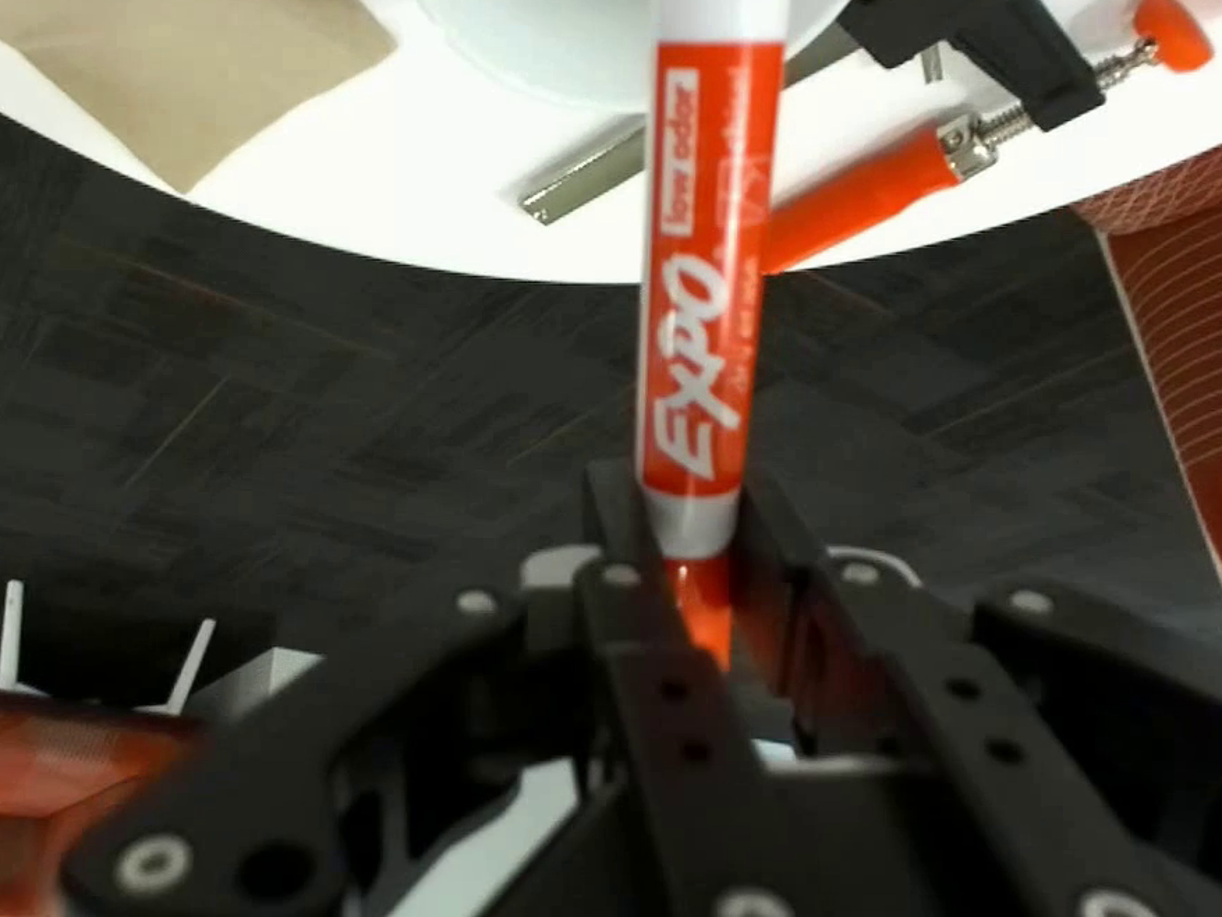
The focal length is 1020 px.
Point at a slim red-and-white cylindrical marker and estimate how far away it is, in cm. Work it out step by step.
Pixel: (690, 438)
Edge pixels: (644, 283), (761, 289)
Apparent size = √((761 - 644)² + (289 - 283)²) = 117 px
Real size ≈ 1.6 cm
Distance = focal length · real size / apparent size = 1020 · 1.6 / 117 = 13.9 cm
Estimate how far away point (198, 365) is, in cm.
193.7
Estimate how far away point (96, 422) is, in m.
2.174
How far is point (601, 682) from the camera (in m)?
0.103
